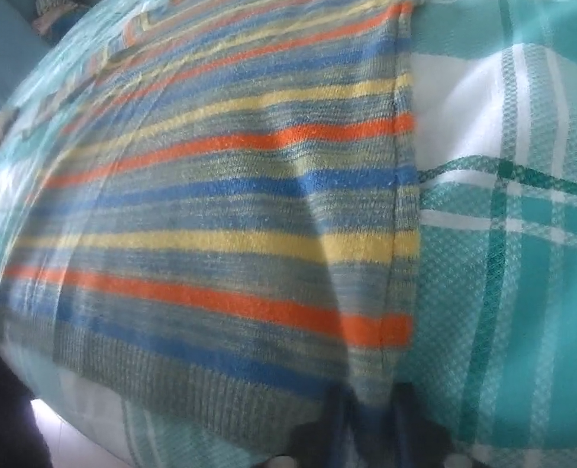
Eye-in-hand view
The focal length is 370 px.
distance from point column 539, row 140 to point column 442, row 265 in inches?
Roughly 2.5 inches.
distance from point column 467, row 204 to point column 161, row 454 in inches?
Roughly 6.7 inches.
distance from point column 421, row 369 to point column 505, row 219 in inches?
Roughly 2.2 inches.
In this photo, does point column 505, row 219 lie less than 2.6 inches from the point the shot was taken from?
Nope.
